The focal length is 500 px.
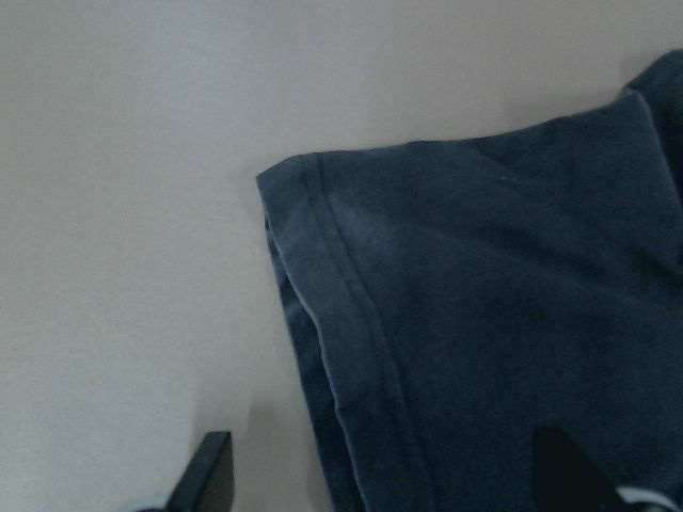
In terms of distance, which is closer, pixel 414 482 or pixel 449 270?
pixel 414 482

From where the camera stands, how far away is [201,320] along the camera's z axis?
0.604 ft

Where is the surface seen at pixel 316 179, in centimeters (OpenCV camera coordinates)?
(-1.1, -3.3, 20.7)

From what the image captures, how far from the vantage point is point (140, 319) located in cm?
18.3

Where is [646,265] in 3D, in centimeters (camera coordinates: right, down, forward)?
(12.7, 0.3, 20.7)

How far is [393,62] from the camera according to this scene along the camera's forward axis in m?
0.229

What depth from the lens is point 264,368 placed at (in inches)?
7.16

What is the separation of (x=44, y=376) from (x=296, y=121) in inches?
5.48

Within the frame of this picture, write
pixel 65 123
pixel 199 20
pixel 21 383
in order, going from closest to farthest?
pixel 21 383 → pixel 65 123 → pixel 199 20

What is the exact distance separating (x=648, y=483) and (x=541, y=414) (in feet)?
0.148

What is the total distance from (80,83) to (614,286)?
239 mm

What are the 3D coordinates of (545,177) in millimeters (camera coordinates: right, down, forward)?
(90, -36, 218)

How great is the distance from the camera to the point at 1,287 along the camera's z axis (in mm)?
182

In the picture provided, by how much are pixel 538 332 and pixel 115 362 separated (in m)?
0.159

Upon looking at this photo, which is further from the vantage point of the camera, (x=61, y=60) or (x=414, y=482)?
(x=61, y=60)

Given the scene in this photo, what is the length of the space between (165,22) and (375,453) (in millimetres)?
204

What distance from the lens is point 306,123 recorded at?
0.217 metres

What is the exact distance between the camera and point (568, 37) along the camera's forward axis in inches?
9.49

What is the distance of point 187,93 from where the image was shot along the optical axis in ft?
0.704

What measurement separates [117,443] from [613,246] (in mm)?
207

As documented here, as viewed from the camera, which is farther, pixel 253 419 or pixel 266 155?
pixel 266 155

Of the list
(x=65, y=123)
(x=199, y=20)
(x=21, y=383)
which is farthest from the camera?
(x=199, y=20)

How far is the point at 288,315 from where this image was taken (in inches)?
7.67
